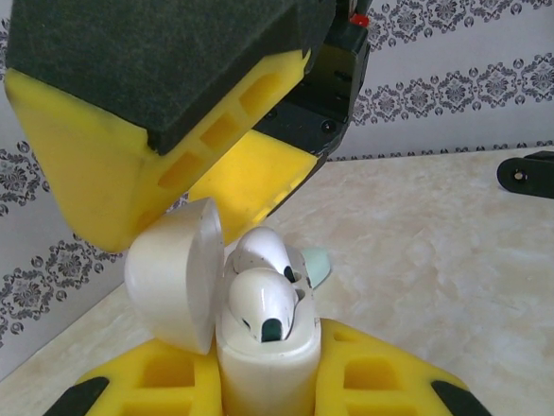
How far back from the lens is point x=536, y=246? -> 36.1 centimeters.
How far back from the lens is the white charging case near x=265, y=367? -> 6.5 centimeters.
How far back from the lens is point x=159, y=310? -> 6.6 centimeters.
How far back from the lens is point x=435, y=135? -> 68.4 centimeters.
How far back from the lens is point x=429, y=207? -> 47.9 centimeters.
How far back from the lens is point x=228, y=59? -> 6.0 centimeters.
